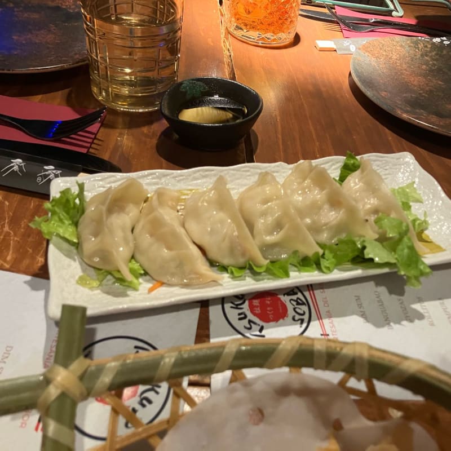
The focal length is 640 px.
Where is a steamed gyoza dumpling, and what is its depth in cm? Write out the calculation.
Position in the image: (111, 227)
Opposite edges: (98, 266), (127, 180)
Size in pixels = √((127 - 98)² + (266 - 180)²) = 91 px
Physical size ≈ 6.5 cm
Distance from the camera = focal length × physical size / size in pixels = 640 × 6.5 / 91 = 45.7 cm
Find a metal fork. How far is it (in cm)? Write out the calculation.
Position in the image: (378, 27)
Opposite edges: (330, 13), (443, 35)
Size in pixels = √((443 - 330)² + (35 - 13)²) = 115 px
Physical size ≈ 15.7 cm
Distance from the camera = focal length × physical size / size in pixels = 640 × 15.7 / 115 = 87.4 cm
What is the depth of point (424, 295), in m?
0.470
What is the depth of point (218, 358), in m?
0.323
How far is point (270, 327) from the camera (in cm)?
43.3
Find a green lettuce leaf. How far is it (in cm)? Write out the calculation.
Position in the image: (403, 250)
Opposite edges: (383, 215), (420, 284)
Size in pixels = √((420 - 383)² + (284 - 215)²) = 78 px
Physical size ≈ 5.7 cm
Distance from the camera = focal length × physical size / size in pixels = 640 × 5.7 / 78 = 46.8 cm
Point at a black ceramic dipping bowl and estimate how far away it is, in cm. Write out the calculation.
Position in the image: (205, 129)
Opposite edges: (160, 108), (259, 114)
Size in pixels = √((259 - 160)² + (114 - 108)²) = 99 px
Physical size ≈ 8.7 cm
Distance from the camera = focal length × physical size / size in pixels = 640 × 8.7 / 99 = 56.2 cm
